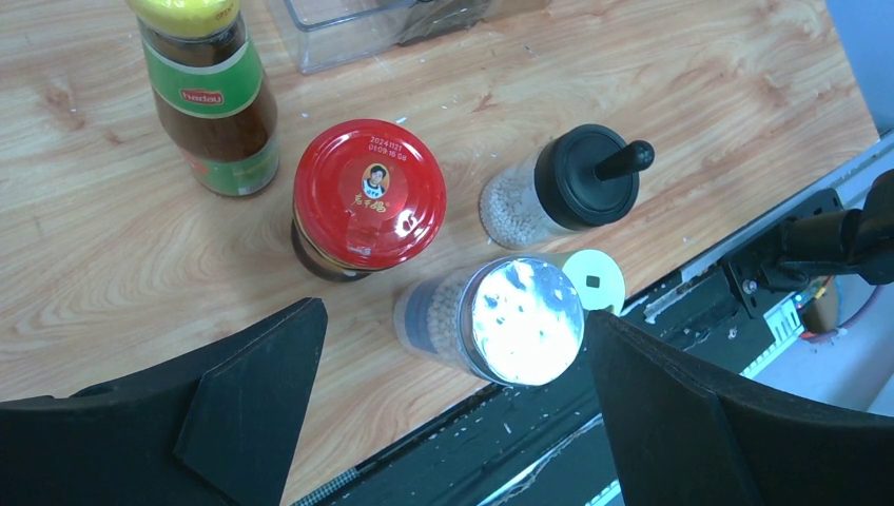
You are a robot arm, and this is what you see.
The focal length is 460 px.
Input: How far must you still advance to be level with the red-capped jar at (370, 190) in centimeters? Number only.
Output: 6.4
Input: How much further along its pointing direction must the tool tip go to reach the level of the yellow-capped bottle at (215, 104) in centimeters? Number only.
Output: 7.4
Input: With 4.4 cm more along my pointing direction, would I still be short of the silver foil-wrapped cap at (526, 337)?
Output: nope
Input: Looking at this frame, should the TCP go left to align with the silver-lidded jar at (488, 318)?
Output: nope
Input: For alignment with the pale yellow cap at (194, 25), what lateral step should the arm take in centimeters? Number only. Count right as positive.
Output: -7.8
Input: Is the yellow-capped bottle at (215, 104) on the left or right of the gripper as seen in the photo?
Output: left
Input: With 13 cm more along my pointing direction, would I still be short of the pale yellow cap at (194, 25)?
Output: nope
